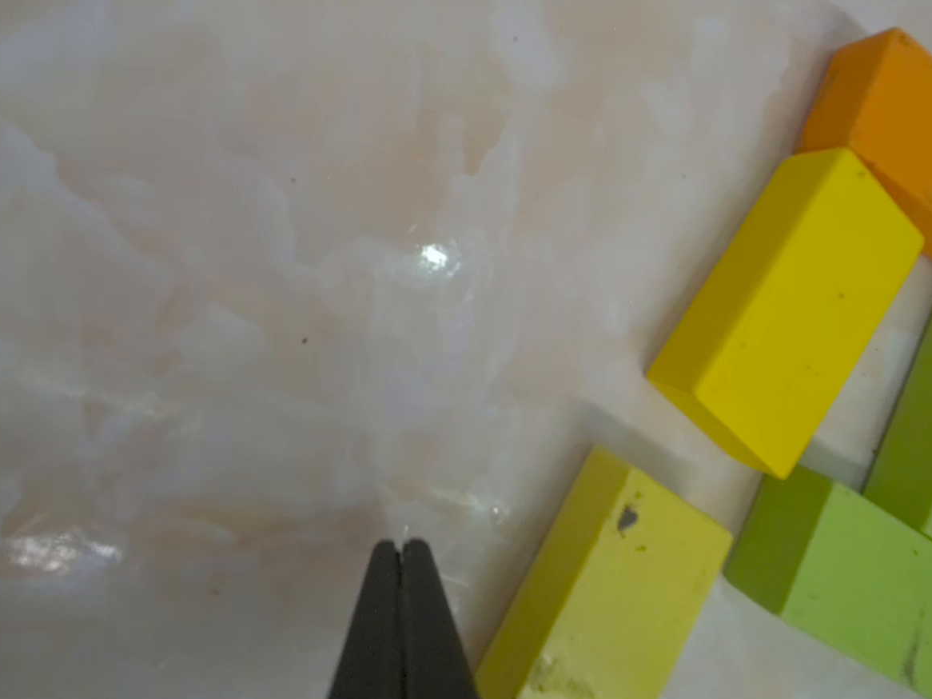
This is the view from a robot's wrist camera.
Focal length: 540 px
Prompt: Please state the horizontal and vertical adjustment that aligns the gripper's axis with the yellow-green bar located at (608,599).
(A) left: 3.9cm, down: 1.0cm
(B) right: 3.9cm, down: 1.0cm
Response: B

